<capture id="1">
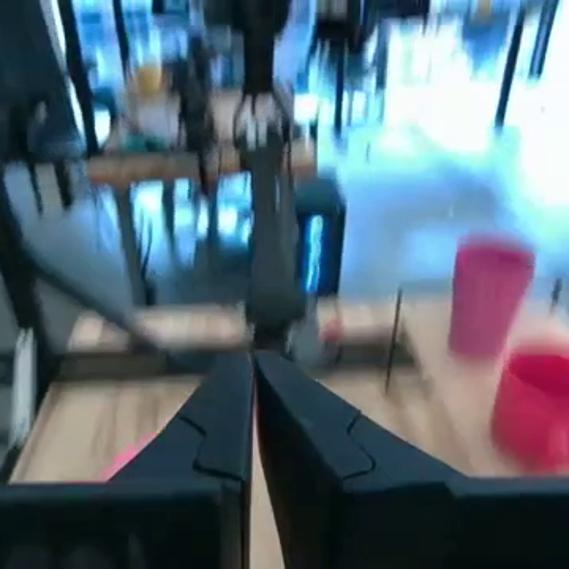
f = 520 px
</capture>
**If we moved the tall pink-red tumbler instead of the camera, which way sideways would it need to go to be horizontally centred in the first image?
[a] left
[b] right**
[a] left

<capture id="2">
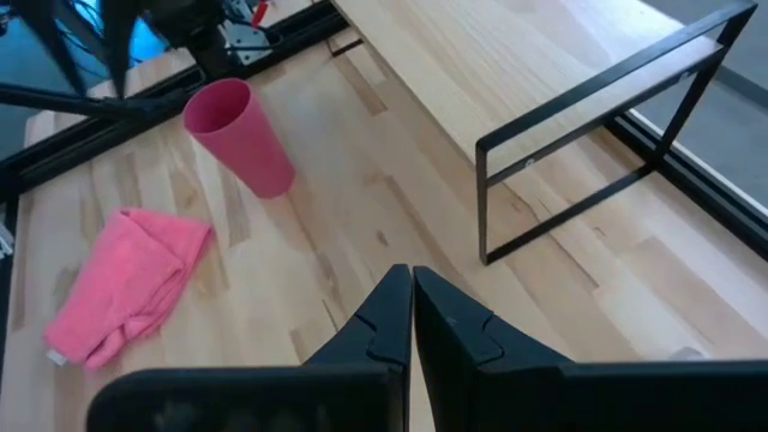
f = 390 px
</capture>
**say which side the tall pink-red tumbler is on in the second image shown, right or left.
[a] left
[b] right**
[a] left

